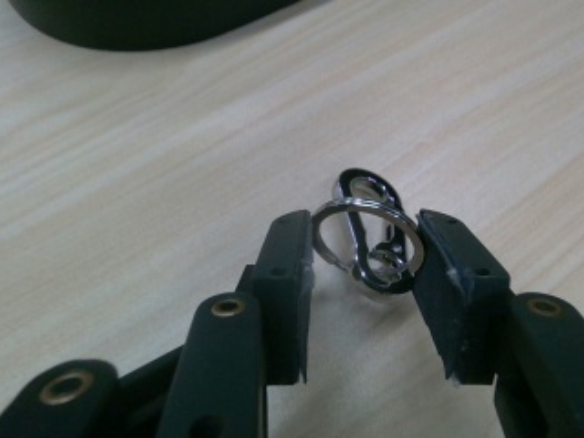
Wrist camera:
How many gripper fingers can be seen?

Two fingers

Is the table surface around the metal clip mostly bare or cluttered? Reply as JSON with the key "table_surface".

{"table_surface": "bare"}

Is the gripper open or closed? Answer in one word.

Open

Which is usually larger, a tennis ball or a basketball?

A basketball is usually larger than a tennis ball.

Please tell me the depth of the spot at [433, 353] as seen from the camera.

0.114 m

